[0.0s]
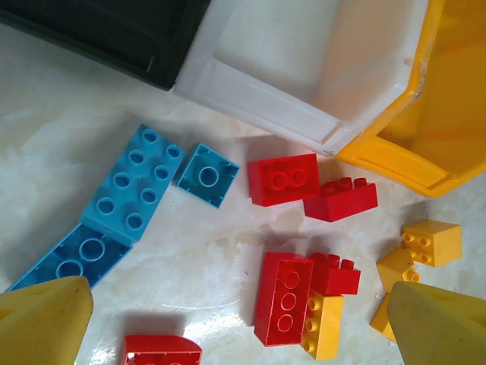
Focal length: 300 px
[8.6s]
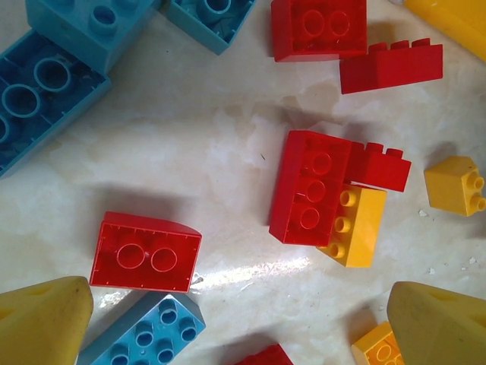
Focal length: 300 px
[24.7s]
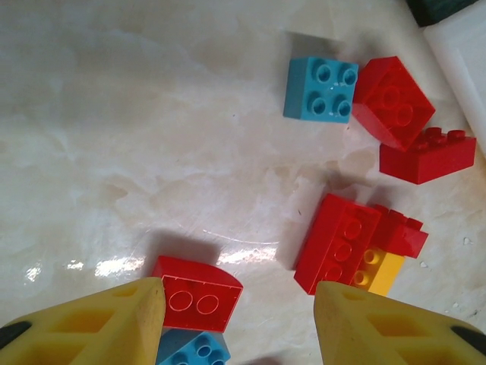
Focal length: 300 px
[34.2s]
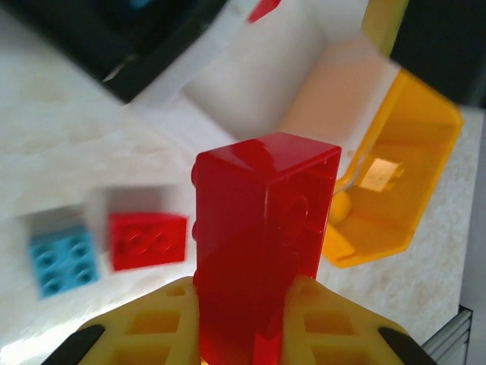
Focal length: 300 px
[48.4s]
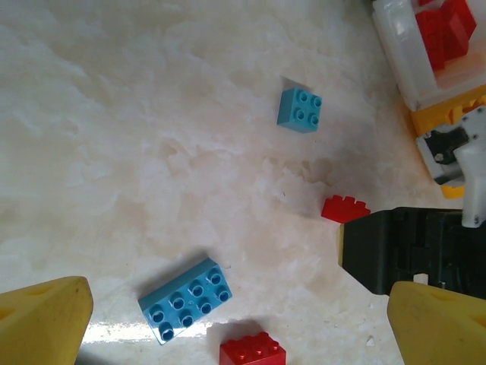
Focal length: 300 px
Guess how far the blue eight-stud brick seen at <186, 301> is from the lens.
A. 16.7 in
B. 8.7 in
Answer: B. 8.7 in
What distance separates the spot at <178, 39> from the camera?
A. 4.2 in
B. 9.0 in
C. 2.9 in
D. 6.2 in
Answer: B. 9.0 in
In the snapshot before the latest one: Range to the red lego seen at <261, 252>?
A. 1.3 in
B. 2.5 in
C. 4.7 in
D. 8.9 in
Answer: B. 2.5 in
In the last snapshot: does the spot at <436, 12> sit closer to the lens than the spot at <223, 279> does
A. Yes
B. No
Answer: B. No
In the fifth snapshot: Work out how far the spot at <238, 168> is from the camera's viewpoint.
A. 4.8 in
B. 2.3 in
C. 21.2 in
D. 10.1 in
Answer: D. 10.1 in
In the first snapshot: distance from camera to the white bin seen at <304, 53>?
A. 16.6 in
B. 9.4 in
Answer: B. 9.4 in
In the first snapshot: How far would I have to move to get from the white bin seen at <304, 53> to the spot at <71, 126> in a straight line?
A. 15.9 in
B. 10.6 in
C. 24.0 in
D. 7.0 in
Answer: D. 7.0 in
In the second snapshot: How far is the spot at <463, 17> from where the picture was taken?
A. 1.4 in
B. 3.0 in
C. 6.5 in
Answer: C. 6.5 in
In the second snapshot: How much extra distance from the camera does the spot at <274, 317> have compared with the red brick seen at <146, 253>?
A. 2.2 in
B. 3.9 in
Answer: A. 2.2 in
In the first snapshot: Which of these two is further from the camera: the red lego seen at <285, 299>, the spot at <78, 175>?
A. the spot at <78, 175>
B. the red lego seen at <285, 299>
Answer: B. the red lego seen at <285, 299>
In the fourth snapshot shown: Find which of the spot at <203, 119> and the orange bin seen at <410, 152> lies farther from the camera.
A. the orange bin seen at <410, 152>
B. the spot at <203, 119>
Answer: A. the orange bin seen at <410, 152>
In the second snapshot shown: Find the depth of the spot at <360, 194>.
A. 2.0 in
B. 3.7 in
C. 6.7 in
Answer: C. 6.7 in
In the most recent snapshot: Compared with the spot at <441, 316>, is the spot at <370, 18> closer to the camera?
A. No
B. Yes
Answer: A. No
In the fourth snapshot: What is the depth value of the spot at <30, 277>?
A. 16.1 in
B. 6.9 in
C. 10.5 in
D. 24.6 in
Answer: B. 6.9 in
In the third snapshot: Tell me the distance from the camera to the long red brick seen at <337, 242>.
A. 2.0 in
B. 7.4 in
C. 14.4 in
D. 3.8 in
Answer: B. 7.4 in
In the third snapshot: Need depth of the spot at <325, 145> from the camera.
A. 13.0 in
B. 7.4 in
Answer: B. 7.4 in
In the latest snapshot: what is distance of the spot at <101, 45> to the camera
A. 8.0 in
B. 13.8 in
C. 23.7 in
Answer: A. 8.0 in
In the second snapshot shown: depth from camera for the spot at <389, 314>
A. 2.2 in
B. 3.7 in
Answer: B. 3.7 in
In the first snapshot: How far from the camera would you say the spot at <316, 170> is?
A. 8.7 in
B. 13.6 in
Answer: A. 8.7 in
